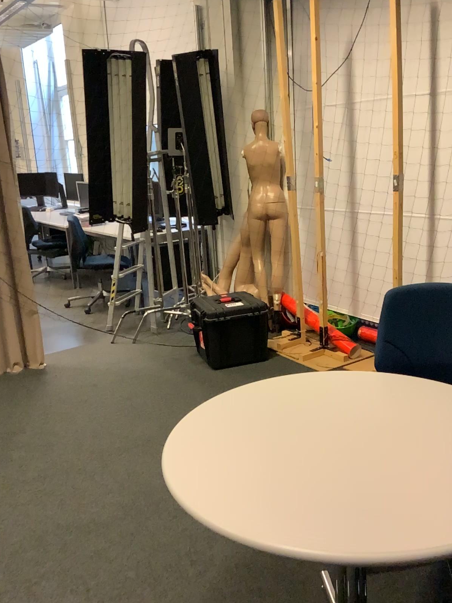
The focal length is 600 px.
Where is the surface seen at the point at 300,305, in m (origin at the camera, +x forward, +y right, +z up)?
(4.58, 0.57, -0.03)

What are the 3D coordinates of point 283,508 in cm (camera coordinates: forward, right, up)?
(130, 12, -45)

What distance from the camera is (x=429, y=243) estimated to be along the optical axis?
151 inches

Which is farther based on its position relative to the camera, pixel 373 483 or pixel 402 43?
pixel 402 43

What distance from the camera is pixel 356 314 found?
444 centimetres

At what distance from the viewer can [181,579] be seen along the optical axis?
216 centimetres

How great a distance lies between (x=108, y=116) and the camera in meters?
4.57

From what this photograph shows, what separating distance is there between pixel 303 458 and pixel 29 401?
270 centimetres

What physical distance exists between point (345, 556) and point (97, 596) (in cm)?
130

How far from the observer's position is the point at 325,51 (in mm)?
4211

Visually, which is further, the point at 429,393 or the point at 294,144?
the point at 294,144

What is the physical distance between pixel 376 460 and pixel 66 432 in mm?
2262

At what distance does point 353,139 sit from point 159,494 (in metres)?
2.73

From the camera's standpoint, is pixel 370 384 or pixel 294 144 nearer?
pixel 370 384

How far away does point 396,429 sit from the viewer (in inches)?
64.1

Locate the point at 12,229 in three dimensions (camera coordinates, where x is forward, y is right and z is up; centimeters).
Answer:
(420, -150, 51)

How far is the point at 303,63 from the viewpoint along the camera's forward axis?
3.99 meters

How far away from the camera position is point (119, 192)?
4.78m

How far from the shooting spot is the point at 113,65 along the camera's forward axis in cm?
446

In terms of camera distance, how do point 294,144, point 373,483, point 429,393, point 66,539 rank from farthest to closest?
point 294,144, point 66,539, point 429,393, point 373,483

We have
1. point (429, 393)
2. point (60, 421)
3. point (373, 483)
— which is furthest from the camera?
point (60, 421)

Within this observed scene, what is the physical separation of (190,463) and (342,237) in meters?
3.09

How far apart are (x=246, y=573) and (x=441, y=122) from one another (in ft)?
9.15
